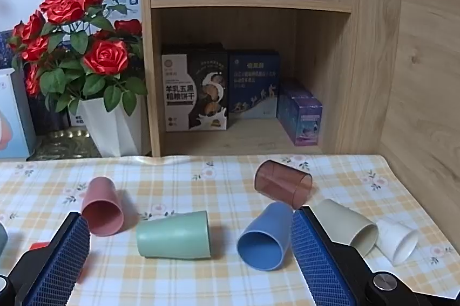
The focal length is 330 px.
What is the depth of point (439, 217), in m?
0.487
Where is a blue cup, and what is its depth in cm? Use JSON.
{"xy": [256, 244], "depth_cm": 48.0}
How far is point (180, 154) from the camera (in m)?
0.821
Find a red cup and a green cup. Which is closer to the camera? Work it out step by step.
Red cup: at (100, 217), depth ~ 54.9 cm
Green cup: at (181, 237), depth ~ 45.3 cm
Compare the depths: 45.3 < 54.9
Closer to the camera: green cup
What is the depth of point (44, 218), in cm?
56.4
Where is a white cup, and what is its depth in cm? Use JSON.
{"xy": [397, 239], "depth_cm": 41.3}
